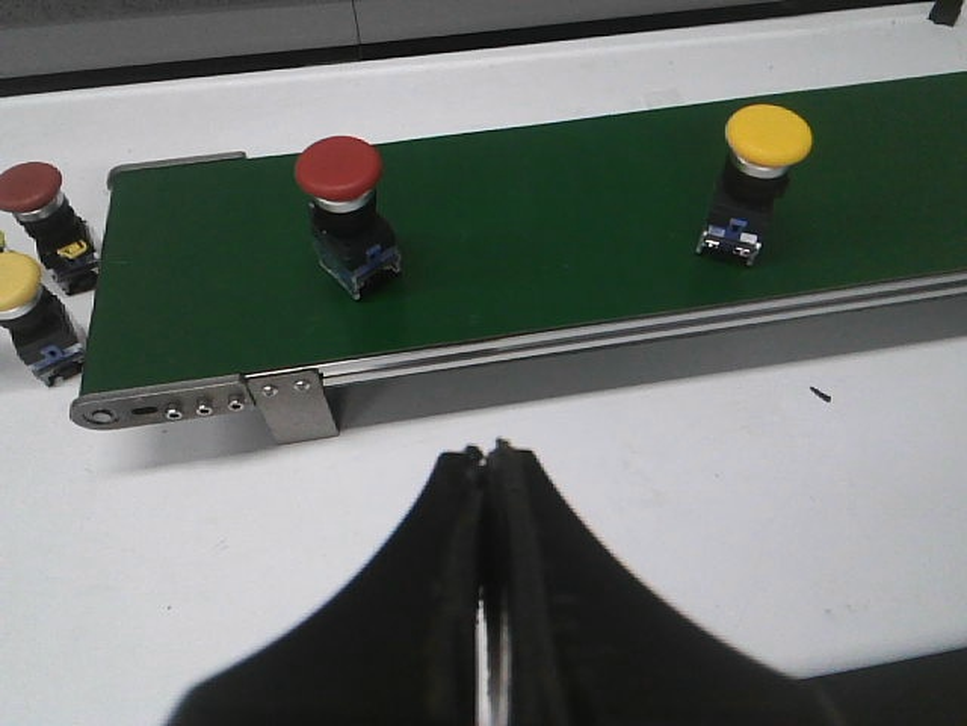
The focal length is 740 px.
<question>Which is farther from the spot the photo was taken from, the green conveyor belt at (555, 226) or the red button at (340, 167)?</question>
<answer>That would be the green conveyor belt.</answer>
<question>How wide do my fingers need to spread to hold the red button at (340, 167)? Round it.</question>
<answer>4 centimeters</answer>
